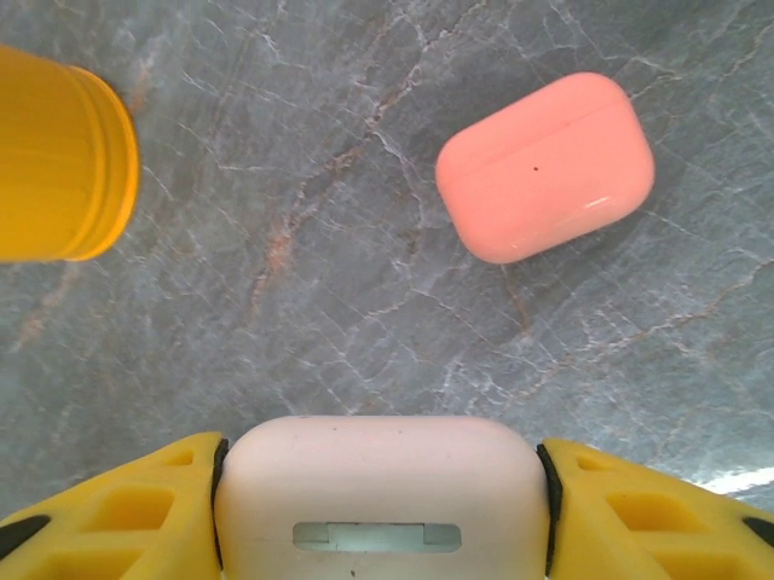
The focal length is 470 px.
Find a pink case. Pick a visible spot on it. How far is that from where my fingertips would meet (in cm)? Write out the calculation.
Where the fingertips would meet: at (393, 463), depth ≈ 9.3 cm
Pink case: at (543, 167), depth ≈ 13.5 cm
Ahead = object depth - fingertip depth = 13.5 - 9.3 = 4.2 cm
Right of the fingertips ≈ 4.3 cm
Down from the fingertips ≈ -6.9 cm
Total distance = sqrt(ahead^2 + right^2 + down^2) = sqrt(4.2^2 + 4.3^2 + (-6.9)^2) = 9.2 cm
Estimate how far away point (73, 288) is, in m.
0.24
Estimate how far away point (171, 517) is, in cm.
6.3
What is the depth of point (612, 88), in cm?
12.9
